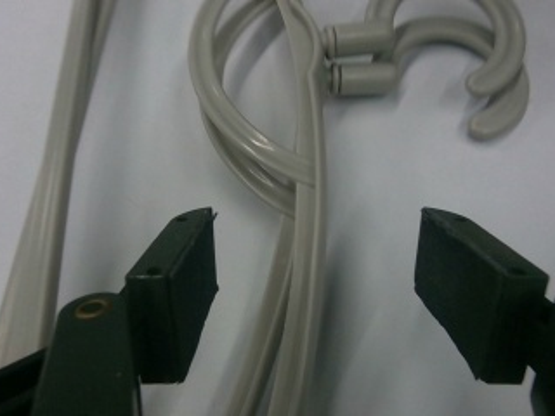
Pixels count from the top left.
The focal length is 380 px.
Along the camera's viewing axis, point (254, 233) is 14.6 centimetres out.
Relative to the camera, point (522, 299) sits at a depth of 6.7 centimetres.
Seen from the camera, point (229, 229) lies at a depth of 14.8 centimetres.
